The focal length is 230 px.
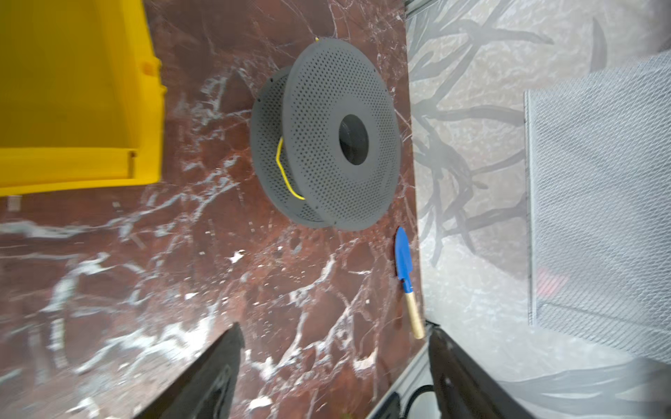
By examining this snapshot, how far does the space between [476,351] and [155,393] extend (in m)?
0.628

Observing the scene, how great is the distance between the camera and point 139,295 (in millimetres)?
190

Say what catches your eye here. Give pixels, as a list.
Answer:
- thin yellow cable (279,163)

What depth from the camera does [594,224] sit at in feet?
1.182

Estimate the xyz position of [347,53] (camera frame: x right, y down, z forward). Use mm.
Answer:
(16, -164, 266)

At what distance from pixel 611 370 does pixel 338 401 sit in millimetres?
471

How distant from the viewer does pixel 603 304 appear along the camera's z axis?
367 millimetres

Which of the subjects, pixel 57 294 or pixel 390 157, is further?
pixel 390 157

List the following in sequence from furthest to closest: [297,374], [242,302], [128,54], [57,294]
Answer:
[297,374] > [242,302] > [57,294] > [128,54]

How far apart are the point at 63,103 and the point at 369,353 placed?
1.505 feet

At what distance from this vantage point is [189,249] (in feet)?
0.706

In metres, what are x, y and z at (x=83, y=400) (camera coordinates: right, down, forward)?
(-0.180, 0.129, 0.168)

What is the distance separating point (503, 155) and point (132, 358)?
0.609 meters

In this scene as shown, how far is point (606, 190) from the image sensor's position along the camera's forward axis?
34.8 cm

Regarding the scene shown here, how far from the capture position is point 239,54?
0.248 metres

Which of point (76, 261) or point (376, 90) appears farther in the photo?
point (376, 90)

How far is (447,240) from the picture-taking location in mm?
566

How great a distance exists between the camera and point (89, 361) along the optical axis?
170 millimetres
